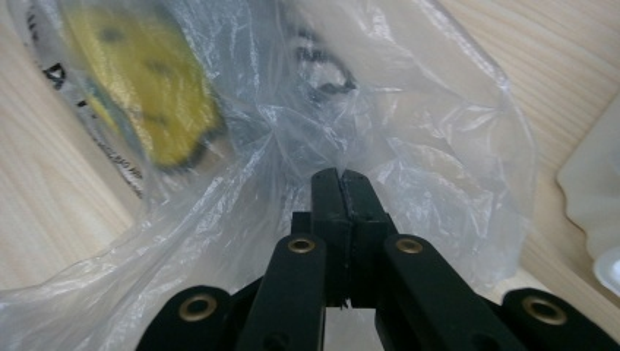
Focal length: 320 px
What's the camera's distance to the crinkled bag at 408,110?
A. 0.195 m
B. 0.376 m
A. 0.195 m
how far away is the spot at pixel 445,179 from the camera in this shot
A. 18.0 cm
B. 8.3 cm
A. 18.0 cm
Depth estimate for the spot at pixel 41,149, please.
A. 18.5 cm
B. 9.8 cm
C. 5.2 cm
A. 18.5 cm
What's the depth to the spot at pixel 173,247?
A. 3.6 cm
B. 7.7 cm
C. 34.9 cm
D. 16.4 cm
D. 16.4 cm
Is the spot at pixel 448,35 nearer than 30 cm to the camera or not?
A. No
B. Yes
B. Yes
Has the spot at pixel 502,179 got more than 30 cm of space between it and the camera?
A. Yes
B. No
B. No
